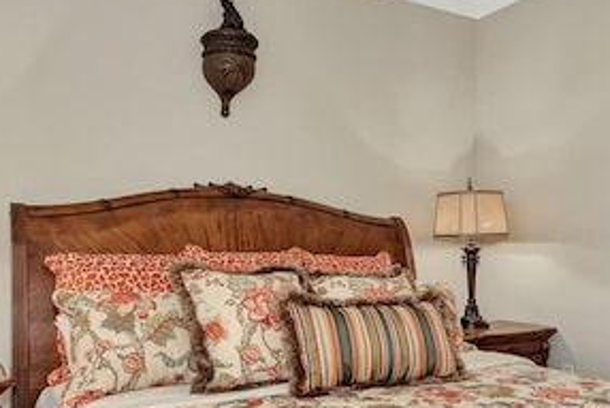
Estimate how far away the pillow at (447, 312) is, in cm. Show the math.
Endpoints: (429, 283), (474, 350)
Physical size ≈ 32.3 cm
Size in the image = √((474 - 429)² + (350 - 283)²) = 81 px
Focal length ≈ 680 px
Distance from the camera = focal length · physical size / size in the image = 680 · 32.3 / 81 = 271.2 cm
